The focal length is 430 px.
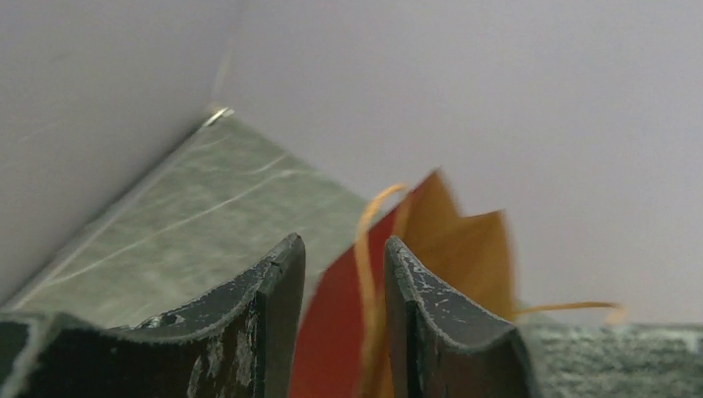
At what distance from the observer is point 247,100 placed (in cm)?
69.1

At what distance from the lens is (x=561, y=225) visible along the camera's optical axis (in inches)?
24.65

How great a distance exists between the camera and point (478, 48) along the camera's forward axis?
502mm

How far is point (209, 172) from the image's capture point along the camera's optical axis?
63.4 centimetres

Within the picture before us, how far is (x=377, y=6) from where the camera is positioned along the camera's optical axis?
51.4 centimetres

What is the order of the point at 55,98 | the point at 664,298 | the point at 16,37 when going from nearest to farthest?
the point at 16,37 → the point at 55,98 → the point at 664,298

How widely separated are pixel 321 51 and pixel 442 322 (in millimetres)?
557

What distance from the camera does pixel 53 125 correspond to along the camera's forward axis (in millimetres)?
368

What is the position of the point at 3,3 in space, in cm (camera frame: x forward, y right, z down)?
(25.9, -21.2, -11.9)

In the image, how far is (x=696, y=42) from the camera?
41.9 cm

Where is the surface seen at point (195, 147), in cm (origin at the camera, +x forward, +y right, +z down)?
(65.1, -23.8, -7.9)

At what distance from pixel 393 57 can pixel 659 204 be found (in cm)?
40.1

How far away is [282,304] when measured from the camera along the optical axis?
0.110m

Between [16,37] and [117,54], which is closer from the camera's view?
[16,37]

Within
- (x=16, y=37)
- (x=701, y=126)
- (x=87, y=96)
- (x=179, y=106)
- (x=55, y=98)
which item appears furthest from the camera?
(x=179, y=106)

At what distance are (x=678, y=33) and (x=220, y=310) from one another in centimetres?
52.8

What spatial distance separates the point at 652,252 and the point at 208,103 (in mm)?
710

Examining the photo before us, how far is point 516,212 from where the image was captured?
64.3cm

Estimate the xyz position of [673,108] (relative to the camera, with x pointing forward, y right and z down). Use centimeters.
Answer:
(46.7, 36.5, -10.2)

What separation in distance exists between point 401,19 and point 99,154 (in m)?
0.380

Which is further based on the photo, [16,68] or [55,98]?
[55,98]

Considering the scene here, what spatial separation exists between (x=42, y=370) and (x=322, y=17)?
0.573 m

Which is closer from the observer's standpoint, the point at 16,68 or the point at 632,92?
the point at 16,68
